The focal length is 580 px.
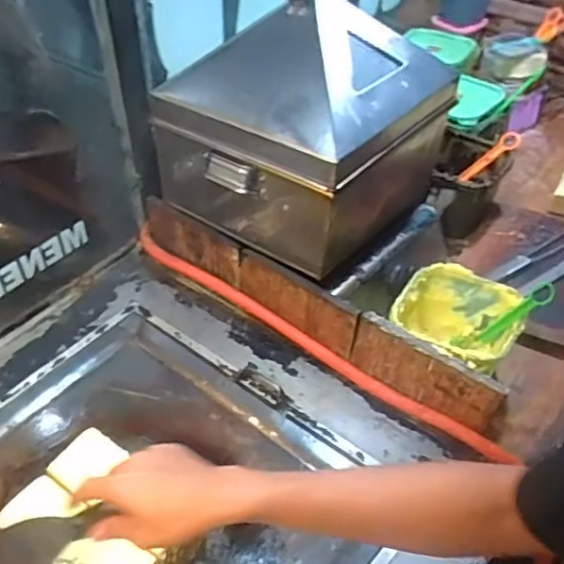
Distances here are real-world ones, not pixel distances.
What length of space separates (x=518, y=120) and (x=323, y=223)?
2.059 ft

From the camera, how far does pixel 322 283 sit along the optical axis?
0.811 meters

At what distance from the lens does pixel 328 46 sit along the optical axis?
749 millimetres

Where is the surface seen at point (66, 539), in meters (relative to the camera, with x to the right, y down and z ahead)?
(-0.191, 0.228, 0.465)

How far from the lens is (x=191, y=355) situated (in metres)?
0.849

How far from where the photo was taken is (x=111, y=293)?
94.3 cm

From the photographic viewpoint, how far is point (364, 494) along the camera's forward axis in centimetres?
42.8

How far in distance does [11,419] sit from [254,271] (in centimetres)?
40.1

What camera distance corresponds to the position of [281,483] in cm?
42.9

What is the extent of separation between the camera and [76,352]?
2.758 feet

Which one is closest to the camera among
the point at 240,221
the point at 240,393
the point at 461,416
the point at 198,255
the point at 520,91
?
the point at 461,416

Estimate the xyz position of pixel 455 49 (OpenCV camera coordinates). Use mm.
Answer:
(382, -507, 1491)

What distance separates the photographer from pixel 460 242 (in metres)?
1.056

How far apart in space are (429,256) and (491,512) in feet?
2.219

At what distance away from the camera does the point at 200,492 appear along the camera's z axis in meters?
0.418

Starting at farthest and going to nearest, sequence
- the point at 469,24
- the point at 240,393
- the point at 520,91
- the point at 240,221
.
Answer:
the point at 469,24 > the point at 520,91 > the point at 240,221 > the point at 240,393

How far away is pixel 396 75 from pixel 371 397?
1.335 feet

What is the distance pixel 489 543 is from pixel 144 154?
0.730m

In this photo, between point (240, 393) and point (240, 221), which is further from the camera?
point (240, 221)

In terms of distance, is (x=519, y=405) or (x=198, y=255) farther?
(x=198, y=255)

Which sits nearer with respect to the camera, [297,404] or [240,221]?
[297,404]

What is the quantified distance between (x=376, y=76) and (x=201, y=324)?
15.92 inches

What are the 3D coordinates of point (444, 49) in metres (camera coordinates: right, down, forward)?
(0.355, -0.503, 1.476)
